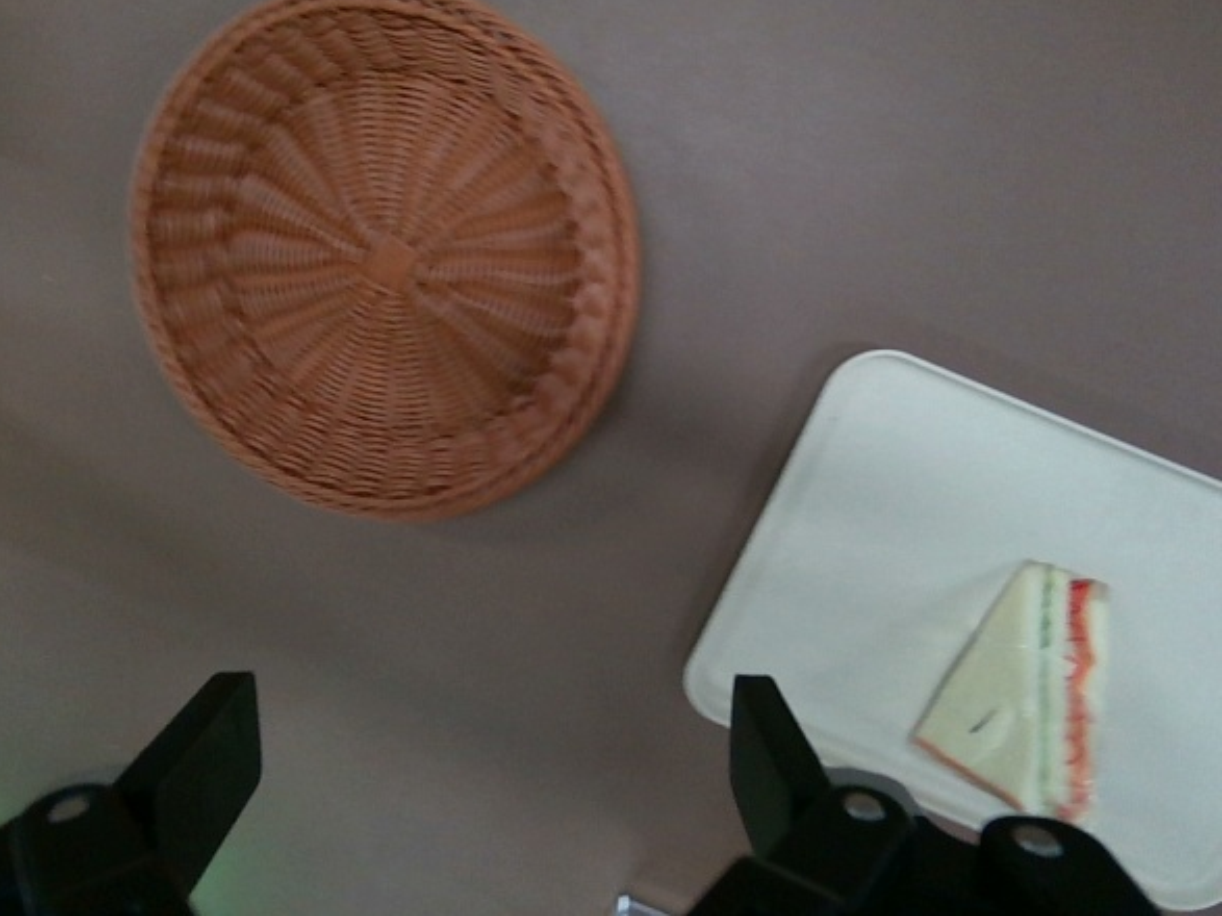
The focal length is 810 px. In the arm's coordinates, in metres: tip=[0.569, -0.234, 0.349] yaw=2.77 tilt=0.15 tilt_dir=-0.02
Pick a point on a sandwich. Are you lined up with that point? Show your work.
Sandwich: at (1021, 685)
Going straight down, the gripper lands at: (616, 391)
Error right in the image ≈ 0.240 m
Error up in the image ≈ -0.163 m
Image right, in the arm's axes = (cos(yaw), sin(yaw)) = (cos(2.77), sin(2.77)) = (-0.932, 0.363)
Image up, in the arm's axes = (-sin(yaw), cos(yaw)) = (-0.363, -0.932)
Move = error right * image right + error up * image up = 0.240 * (-0.932, 0.363) + (-0.163) * (-0.363, -0.932) = (-0.165, 0.239) m
Goal = tip + move = (0.569, -0.234) + (-0.165, 0.239) = (0.404, 0.005) m
Distance to move = sqrt((-0.165)^2 + 0.239^2) = 0.290 m
Lined up (within 0.02 m)? 0.290 >= 0.02, so no
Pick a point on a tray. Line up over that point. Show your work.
Tray: at (887, 521)
Going straight down, the gripper lands at: (616, 391)
Error right in the image ≈ 0.168 m
Error up in the image ≈ -0.078 m
Image right, in the arm's axes = (cos(yaw), sin(yaw)) = (cos(2.77), sin(2.77)) = (-0.932, 0.363)
Image up, in the arm's axes = (-sin(yaw), cos(yaw)) = (-0.363, -0.932)
Move = error right * image right + error up * image up = 0.168 * (-0.932, 0.363) + (-0.078) * (-0.363, -0.932) = (-0.128, 0.134) m
Goal = tip + move = (0.569, -0.234) + (-0.128, 0.134) = (0.441, -0.100) m
Distance to move = sqrt((-0.128)^2 + 0.134^2) = 0.185 m
Lined up before moving (within 0.02 m)? 0.185 >= 0.02, so no
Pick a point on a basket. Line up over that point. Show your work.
Basket: at (388, 246)
Going straight down, the gripper lands at: (616, 391)
Error right in the image ≈ -0.134 m
Error up in the image ≈ 0.088 m
Image right, in the arm's axes = (cos(yaw), sin(yaw)) = (cos(2.77), sin(2.77)) = (-0.932, 0.363)
Image up, in the arm's axes = (-sin(yaw), cos(yaw)) = (-0.363, -0.932)
Move = error right * image right + error up * image up = -0.134 * (-0.932, 0.363) + 0.088 * (-0.363, -0.932) = (0.093, -0.131) m
Goal = tip + move = (0.569, -0.234) + (0.093, -0.131) = (0.662, -0.365) m
Distance to move = sqrt(0.093^2 + (-0.131)^2) = 0.161 m
Lined up before moving (within 0.02 m)? 0.161 >= 0.02, so no
